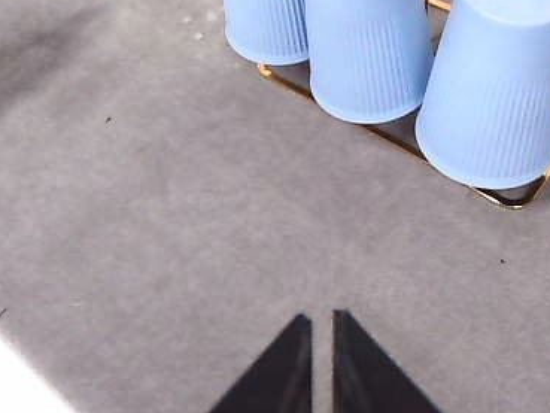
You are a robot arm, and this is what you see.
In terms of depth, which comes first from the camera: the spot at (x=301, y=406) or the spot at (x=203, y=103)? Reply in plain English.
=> Should be the spot at (x=301, y=406).
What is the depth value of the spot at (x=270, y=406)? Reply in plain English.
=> 8.9 cm.
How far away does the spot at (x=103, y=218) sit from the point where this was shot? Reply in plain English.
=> It's roughly 46.6 cm from the lens.
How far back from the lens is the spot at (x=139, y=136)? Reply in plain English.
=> 49.7 cm or so.
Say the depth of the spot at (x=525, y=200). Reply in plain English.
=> Looks like 40.5 cm.
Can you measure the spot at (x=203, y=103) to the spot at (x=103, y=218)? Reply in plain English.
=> ~11.1 cm
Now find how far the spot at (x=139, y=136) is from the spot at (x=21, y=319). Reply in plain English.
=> Looks like 14.8 cm.
